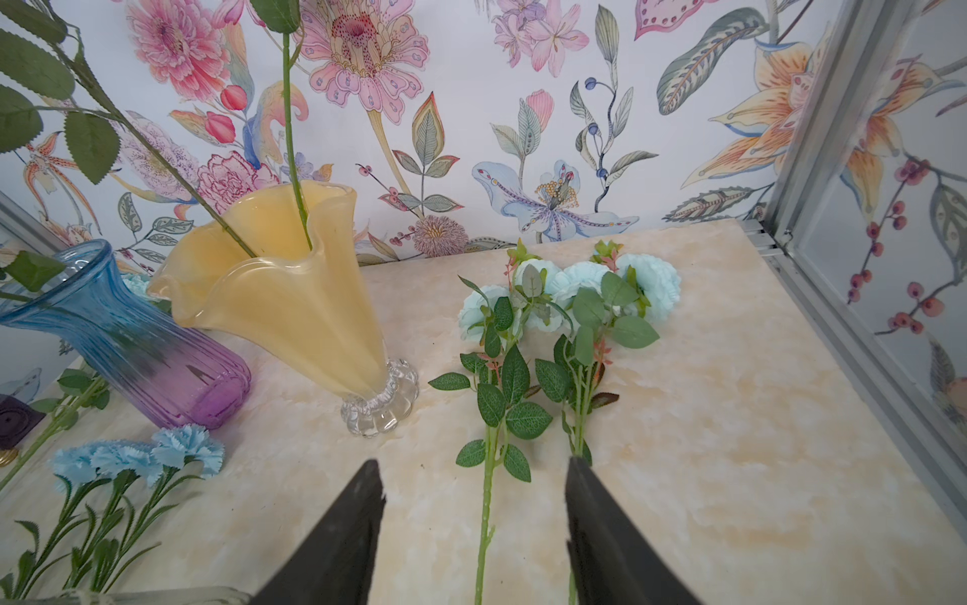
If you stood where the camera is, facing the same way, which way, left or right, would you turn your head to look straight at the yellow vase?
Left
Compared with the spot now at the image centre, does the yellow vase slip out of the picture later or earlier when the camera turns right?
Earlier
